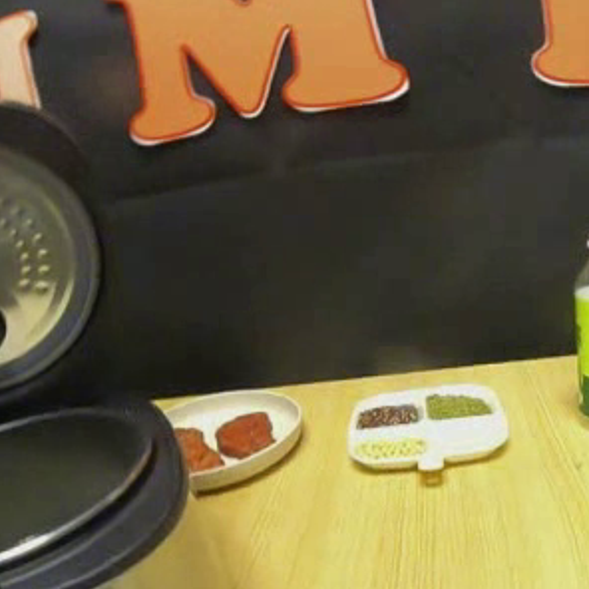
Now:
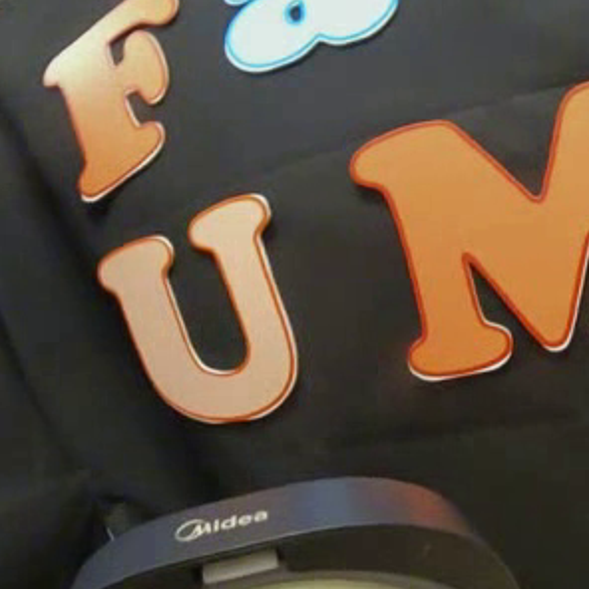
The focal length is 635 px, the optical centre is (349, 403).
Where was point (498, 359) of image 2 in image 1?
[202, 125]
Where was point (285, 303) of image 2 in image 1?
[39, 92]
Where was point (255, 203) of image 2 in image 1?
[26, 18]
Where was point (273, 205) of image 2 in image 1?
[40, 18]
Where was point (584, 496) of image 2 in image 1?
[272, 249]
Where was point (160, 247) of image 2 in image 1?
out of view
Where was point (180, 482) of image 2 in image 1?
out of view
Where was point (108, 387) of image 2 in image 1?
out of view
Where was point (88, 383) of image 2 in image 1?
out of view
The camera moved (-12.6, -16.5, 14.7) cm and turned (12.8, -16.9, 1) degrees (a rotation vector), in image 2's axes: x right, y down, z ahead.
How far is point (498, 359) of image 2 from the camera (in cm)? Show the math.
Same point in image 1: (202, 125)
Lens distortion: too large to triangulate
Depth by eye ≈ 67.5 cm
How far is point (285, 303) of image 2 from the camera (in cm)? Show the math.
Same point in image 1: (39, 92)
Lens distortion: too large to triangulate
Depth by eye ≈ 75.6 cm
